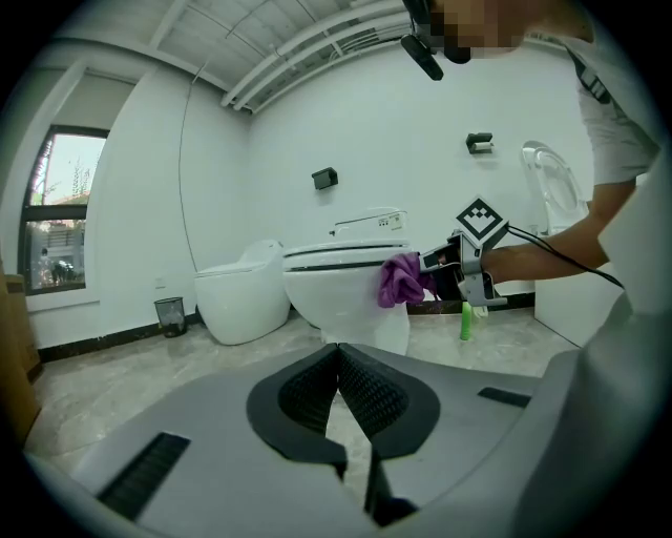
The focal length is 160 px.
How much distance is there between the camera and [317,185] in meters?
1.15

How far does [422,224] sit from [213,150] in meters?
2.19

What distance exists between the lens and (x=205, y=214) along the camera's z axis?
4.126 ft

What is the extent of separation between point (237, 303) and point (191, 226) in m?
1.06

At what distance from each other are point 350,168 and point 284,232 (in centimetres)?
81.7

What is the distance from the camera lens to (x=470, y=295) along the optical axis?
19.6 cm

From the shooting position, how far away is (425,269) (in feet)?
0.82

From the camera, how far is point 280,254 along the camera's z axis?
3.486 ft

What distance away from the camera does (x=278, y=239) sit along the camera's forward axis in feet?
4.87

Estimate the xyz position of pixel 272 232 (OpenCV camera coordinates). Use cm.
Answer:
(-63.4, -34.6, 151.7)

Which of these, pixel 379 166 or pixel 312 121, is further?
pixel 312 121

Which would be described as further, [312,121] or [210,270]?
[312,121]

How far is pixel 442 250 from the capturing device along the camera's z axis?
228 mm

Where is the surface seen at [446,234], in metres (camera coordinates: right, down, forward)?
(0.709, -0.206, 0.880)

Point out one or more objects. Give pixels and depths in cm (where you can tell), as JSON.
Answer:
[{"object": "toilet", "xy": [341, 290], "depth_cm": 28.4}, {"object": "small bin", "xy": [169, 312]}, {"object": "purple cloth", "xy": [401, 278], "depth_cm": 26.8}]

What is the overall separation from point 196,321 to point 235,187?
4.826 ft

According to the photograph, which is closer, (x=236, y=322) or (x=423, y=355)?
(x=423, y=355)

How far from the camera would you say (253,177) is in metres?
1.61
